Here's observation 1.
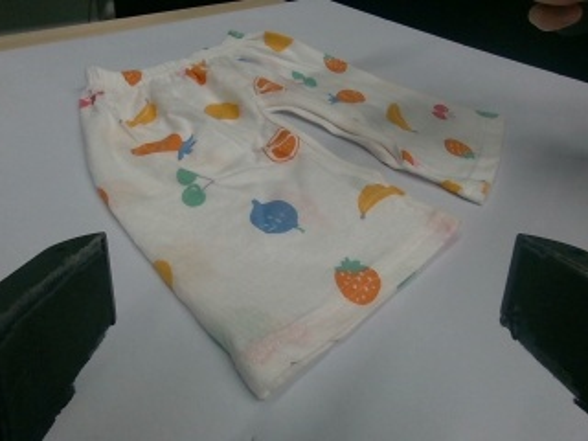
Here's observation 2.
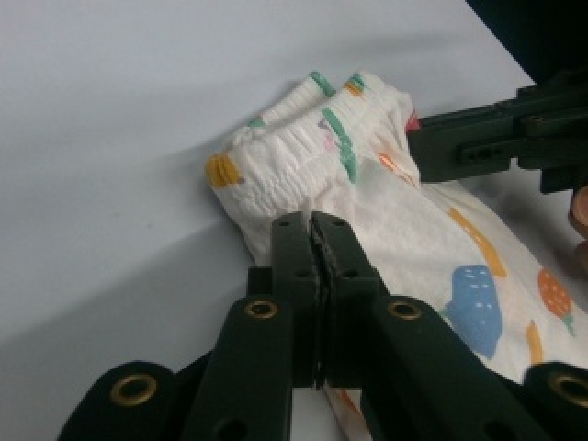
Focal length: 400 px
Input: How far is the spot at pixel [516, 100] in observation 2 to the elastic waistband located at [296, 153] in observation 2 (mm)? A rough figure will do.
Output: 122mm.
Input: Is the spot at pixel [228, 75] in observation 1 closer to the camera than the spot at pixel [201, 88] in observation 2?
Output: Nope.
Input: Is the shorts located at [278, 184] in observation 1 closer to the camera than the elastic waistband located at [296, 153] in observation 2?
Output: Nope.
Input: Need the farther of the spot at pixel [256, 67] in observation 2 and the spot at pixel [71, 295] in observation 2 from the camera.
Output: The spot at pixel [256, 67] in observation 2.
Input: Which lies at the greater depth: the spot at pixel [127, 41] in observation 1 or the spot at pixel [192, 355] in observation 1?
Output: The spot at pixel [127, 41] in observation 1.
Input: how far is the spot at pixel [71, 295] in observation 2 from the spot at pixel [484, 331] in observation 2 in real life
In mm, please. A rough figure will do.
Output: 98mm.
